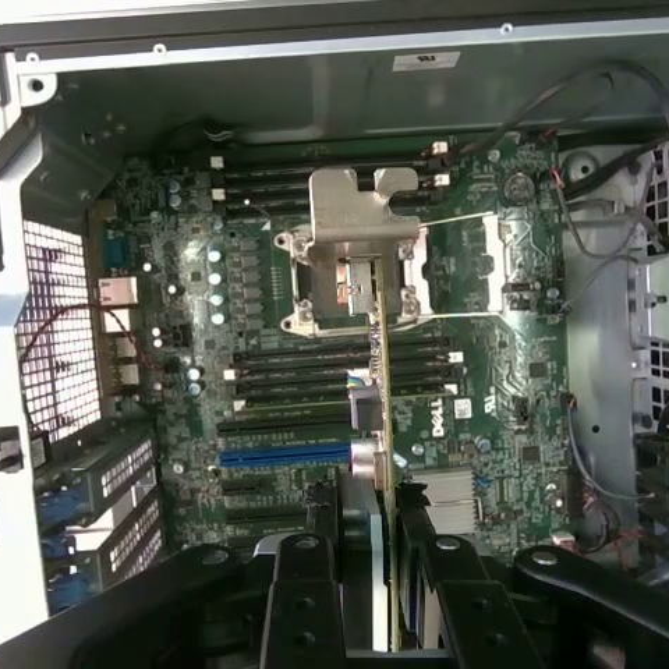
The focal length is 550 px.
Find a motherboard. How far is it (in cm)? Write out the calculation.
Pixel: (251, 354)
Endpoints: (110, 365), (564, 340)
Span in pixels = √((564 - 110)² + (365 - 340)²) = 455 px
Actual span ≈ 30.4 cm
Distance from the camera = focal length · actual span / span in pixels = 550 · 30.4 / 455 = 36.7 cm
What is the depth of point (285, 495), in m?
0.378
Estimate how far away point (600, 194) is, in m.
0.386
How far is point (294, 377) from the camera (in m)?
0.370
